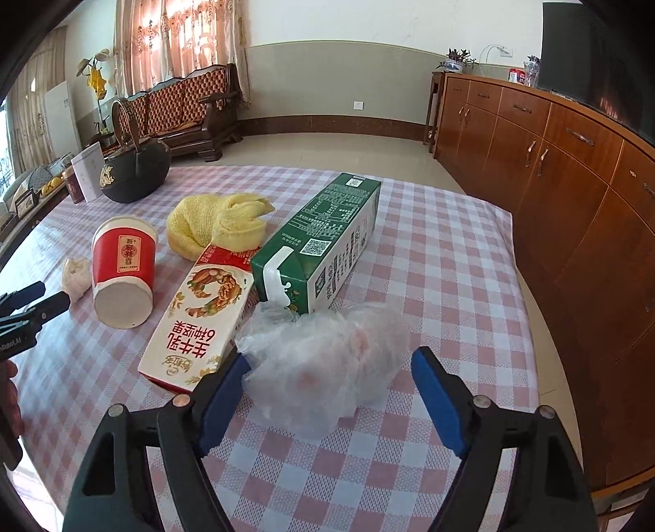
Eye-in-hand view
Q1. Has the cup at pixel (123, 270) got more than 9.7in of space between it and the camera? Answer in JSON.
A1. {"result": false}

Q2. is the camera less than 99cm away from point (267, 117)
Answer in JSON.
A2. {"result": false}

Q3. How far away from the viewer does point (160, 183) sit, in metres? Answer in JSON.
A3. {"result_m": 0.346}

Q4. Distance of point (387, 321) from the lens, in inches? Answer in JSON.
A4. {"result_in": 4.7}

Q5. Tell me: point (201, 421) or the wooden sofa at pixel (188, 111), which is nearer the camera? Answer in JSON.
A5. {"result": "point (201, 421)"}

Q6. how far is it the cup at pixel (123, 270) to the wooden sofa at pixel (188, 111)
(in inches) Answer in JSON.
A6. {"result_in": 100.5}

